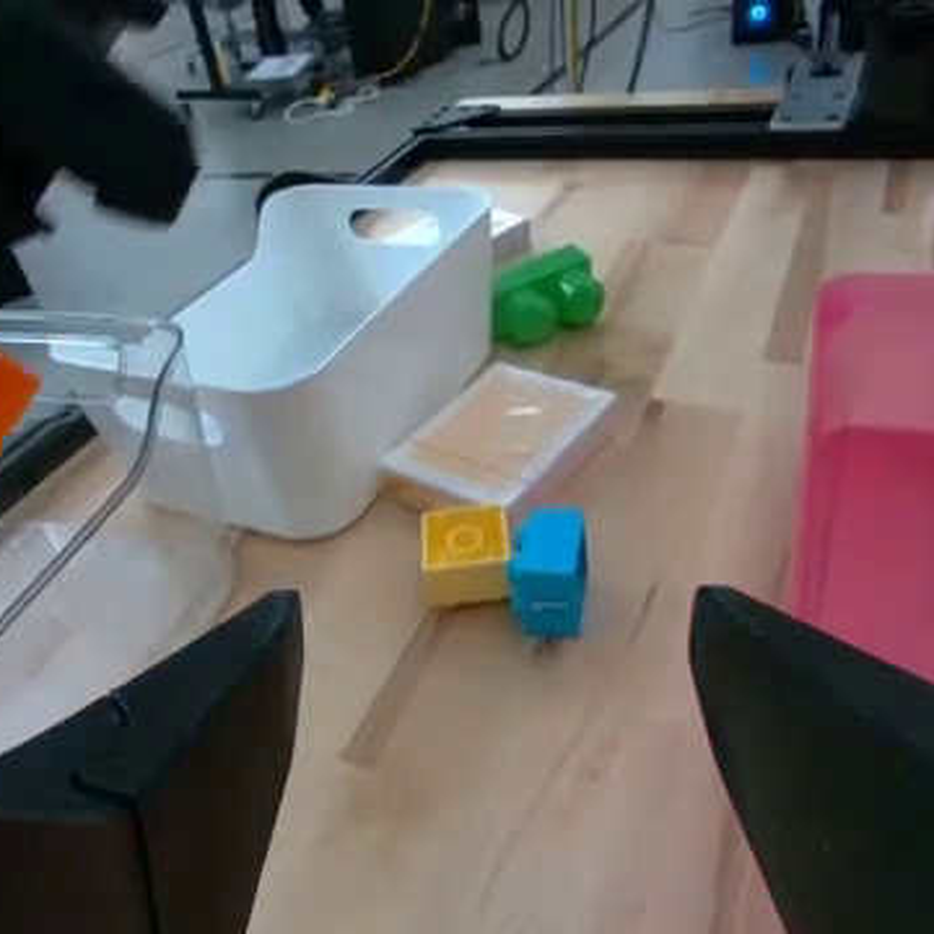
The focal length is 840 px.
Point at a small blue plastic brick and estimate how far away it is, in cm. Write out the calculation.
Location: (548, 561)
Edges: (548, 507), (548, 636)
Apparent size = 636 - 507 = 129 px
True size ≈ 4.5 cm
Distance from the camera = focal length · true size / apparent size = 840 · 4.5 / 129 = 29.3 cm
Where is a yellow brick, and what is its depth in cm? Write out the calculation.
Location: (465, 533)
Edges: (467, 507), (467, 603)
Apparent size = 603 - 507 = 96 px
True size ≈ 3.7 cm
Distance from the camera = focal length · true size / apparent size = 840 · 3.7 / 96 = 32.4 cm
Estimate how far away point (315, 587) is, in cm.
33.4
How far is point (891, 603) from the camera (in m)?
0.28
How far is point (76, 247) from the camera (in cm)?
311.7
